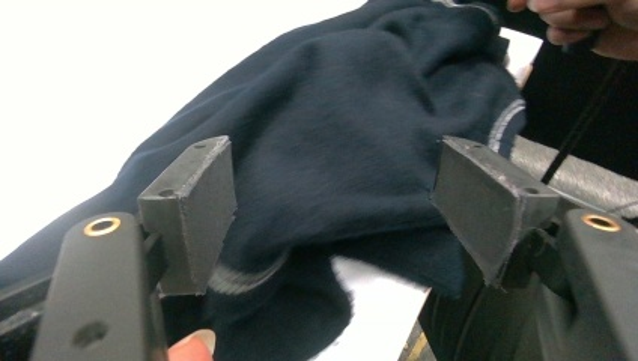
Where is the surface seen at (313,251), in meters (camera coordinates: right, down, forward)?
(-0.003, 0.040, 0.182)

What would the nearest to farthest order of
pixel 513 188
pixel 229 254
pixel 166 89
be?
pixel 513 188, pixel 229 254, pixel 166 89

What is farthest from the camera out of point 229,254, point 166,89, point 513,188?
point 166,89

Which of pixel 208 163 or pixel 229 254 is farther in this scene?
pixel 229 254

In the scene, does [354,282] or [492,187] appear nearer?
[492,187]

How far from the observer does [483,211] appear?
89 millimetres

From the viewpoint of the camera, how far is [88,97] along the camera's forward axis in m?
0.261

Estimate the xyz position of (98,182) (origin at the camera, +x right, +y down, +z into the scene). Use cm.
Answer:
(-13.8, 0.1, 20.3)

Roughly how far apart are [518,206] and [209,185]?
78 mm

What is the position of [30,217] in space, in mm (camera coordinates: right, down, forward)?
(-162, 20, 182)

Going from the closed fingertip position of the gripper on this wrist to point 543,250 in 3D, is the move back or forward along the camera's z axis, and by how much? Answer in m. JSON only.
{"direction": "back", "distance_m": 0.036}

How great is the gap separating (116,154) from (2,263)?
86 mm

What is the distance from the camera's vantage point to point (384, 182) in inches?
7.56

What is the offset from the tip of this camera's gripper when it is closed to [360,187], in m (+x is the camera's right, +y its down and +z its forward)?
(0.019, 0.008, 0.081)

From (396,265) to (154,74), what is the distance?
0.262 m

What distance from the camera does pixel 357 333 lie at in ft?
0.521

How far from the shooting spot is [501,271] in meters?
0.082

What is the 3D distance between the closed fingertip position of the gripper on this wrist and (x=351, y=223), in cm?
7.3

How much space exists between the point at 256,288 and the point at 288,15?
0.354 metres

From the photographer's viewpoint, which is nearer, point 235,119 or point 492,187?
point 492,187

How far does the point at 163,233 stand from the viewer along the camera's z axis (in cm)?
7.4

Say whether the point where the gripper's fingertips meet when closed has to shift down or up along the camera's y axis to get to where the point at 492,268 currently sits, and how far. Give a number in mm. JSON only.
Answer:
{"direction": "down", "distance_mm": 27}

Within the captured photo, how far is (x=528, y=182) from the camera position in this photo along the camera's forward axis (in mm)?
81

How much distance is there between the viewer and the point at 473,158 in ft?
0.311

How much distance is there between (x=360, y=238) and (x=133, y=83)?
23.7cm

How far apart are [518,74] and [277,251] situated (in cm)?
34.2

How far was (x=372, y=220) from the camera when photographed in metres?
0.176
